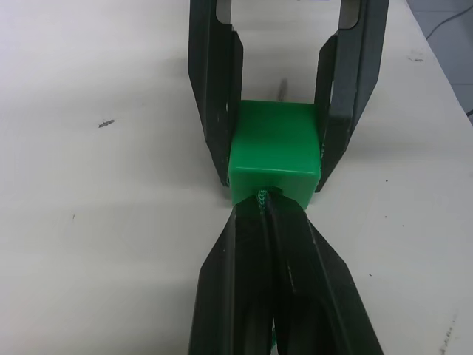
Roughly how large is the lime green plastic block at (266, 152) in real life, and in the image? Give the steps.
Actual span ~ 2.7 cm
Edge pixels: (231, 150), (319, 157)
Span in the image = sqrt((319 - 231)**2 + (157 - 150)**2) = 88 px
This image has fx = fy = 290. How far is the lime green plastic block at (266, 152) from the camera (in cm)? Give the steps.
Distance from the camera = focal length * actual span / span in the image = 290 * 2.7 / 88 = 8.9 cm
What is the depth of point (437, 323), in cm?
8.7
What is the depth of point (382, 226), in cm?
10.3
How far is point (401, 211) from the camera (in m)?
0.105
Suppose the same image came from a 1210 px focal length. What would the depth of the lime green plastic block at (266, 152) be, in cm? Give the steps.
Distance from the camera = focal length * actual span / span in the image = 1210 * 2.7 / 88 = 37.1 cm
